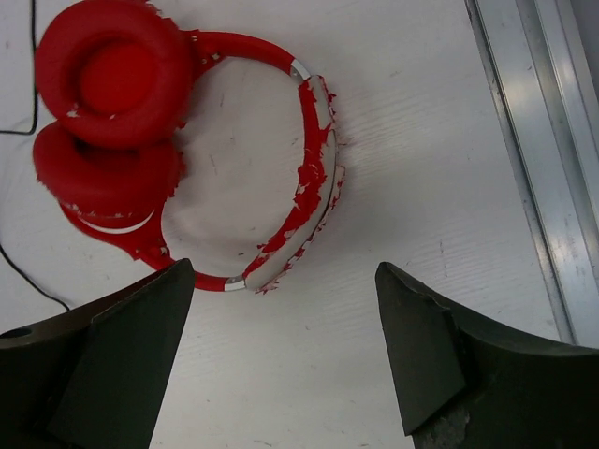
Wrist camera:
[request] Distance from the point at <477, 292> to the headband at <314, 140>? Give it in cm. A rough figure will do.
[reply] Roughly 15 centimeters.
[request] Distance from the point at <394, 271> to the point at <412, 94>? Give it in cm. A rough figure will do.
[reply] Roughly 14 centimeters.
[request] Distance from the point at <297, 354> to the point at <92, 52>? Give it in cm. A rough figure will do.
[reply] Roughly 24 centimeters.
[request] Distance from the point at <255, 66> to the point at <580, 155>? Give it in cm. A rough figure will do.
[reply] Roughly 21 centimeters.
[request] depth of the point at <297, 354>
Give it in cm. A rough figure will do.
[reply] Roughly 28 centimeters.
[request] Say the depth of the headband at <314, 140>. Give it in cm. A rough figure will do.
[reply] Roughly 21 centimeters.
